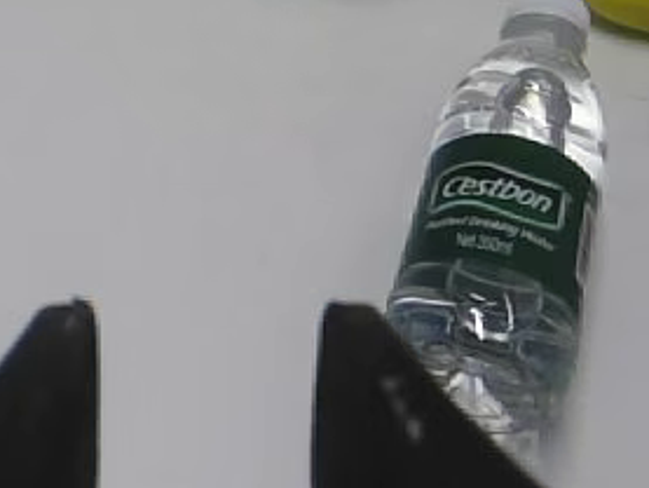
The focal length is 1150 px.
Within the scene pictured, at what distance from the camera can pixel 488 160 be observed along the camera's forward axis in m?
0.39

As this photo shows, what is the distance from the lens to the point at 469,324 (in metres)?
0.36

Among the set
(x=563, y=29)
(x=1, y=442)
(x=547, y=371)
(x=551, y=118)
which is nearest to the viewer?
(x=1, y=442)

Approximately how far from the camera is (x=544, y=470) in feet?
1.28

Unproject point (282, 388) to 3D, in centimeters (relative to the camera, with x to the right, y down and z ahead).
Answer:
(-1.5, 4.8, 39.8)

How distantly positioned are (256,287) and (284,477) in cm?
7.0

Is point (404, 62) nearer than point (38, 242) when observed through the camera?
No

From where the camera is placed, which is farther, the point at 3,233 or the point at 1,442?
the point at 3,233

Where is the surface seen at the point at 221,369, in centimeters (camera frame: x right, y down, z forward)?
(-3.5, 4.2, 40.0)

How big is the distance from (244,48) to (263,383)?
0.16 metres

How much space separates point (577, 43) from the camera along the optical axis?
1.479 feet

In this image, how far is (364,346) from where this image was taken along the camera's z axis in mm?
109

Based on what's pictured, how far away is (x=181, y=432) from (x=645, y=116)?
0.23 m

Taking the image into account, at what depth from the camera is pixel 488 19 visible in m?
0.51

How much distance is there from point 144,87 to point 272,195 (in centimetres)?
7.6

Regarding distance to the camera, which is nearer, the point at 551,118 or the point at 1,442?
the point at 1,442

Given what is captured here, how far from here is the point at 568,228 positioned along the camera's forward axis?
37.8 centimetres

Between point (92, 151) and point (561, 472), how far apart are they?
0.20 m

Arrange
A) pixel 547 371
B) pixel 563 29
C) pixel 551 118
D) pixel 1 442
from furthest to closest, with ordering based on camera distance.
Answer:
pixel 563 29 → pixel 551 118 → pixel 547 371 → pixel 1 442

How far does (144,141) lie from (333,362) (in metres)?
0.35

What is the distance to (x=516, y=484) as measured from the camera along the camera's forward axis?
89 millimetres

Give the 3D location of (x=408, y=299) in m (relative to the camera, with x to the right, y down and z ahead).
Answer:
(0.026, 0.016, 0.370)

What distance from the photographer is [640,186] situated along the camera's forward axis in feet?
1.51
